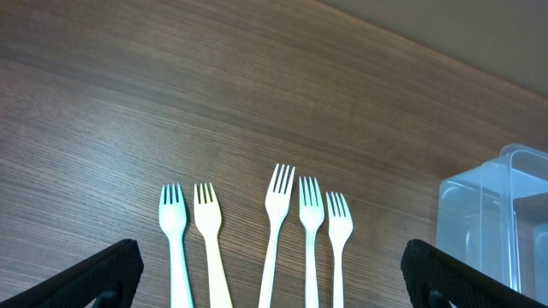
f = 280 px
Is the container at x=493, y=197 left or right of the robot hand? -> Right.
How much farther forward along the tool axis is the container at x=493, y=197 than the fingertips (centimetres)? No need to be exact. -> 16cm.
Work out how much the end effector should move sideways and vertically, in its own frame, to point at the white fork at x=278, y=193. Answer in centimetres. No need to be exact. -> 1cm right, 10cm down.
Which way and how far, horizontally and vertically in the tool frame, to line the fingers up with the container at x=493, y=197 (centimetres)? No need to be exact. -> 22cm right, 8cm down.
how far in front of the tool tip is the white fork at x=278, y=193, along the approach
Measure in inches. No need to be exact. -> 7in.
